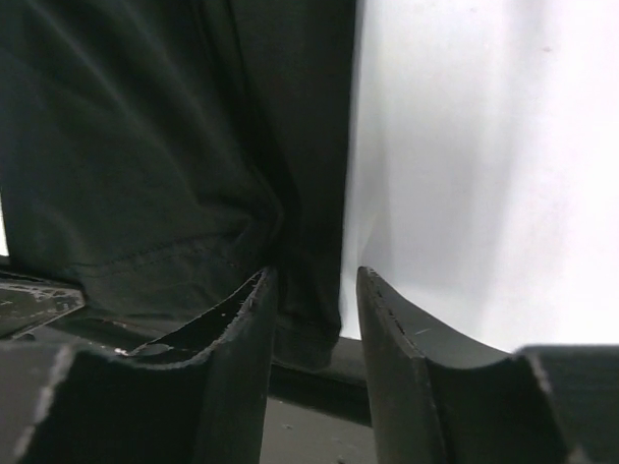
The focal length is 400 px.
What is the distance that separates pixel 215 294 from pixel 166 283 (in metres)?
0.025

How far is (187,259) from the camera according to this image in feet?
0.562

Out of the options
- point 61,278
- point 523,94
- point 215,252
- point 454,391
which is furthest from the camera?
point 61,278

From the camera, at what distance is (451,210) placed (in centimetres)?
13.0

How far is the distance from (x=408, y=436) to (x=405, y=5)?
116mm

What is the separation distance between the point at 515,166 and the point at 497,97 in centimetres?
2.1

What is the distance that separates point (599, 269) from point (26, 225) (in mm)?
217

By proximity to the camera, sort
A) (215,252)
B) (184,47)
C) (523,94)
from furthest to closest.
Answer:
(215,252)
(184,47)
(523,94)

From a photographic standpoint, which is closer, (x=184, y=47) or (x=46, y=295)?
(x=184, y=47)

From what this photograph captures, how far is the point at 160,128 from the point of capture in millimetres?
149

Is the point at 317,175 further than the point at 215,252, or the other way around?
the point at 215,252

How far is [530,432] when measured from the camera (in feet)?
0.118

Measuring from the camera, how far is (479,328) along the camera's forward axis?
5.46 inches

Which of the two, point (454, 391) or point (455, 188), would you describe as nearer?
point (454, 391)

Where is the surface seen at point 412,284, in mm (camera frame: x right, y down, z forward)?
(38, 19, 146)

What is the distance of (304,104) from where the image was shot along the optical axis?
0.130 meters

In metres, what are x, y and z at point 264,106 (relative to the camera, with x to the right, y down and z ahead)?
(-0.015, -0.043, 0.135)

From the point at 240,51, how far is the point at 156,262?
0.097m

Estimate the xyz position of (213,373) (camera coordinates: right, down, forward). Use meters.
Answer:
(-0.016, 0.024, 0.068)

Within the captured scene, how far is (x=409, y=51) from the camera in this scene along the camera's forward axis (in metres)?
0.122

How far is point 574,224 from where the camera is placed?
4.49 inches

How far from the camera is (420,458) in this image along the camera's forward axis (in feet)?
0.225

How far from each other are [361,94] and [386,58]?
0.045 ft
